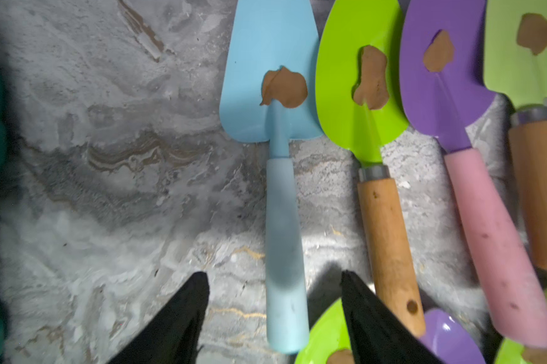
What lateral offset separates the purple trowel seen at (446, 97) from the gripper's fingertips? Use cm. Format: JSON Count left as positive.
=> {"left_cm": -11.0}
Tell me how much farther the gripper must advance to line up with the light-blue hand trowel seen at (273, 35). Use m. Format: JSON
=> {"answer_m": 0.086}
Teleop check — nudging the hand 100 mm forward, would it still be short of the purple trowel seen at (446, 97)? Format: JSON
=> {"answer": false}
